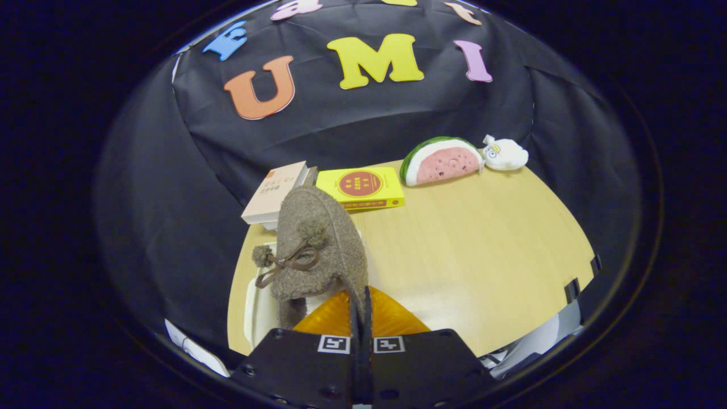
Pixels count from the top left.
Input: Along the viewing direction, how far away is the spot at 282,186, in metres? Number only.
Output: 0.540
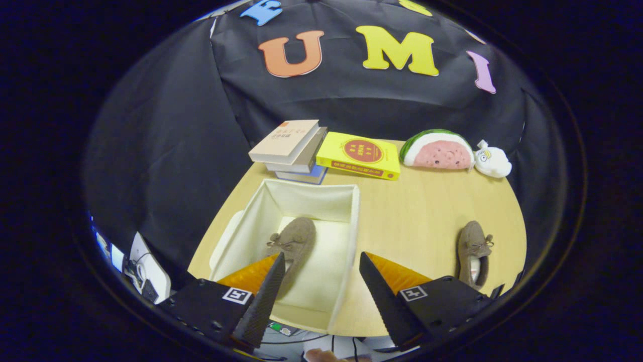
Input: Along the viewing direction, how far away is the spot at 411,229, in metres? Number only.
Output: 0.352
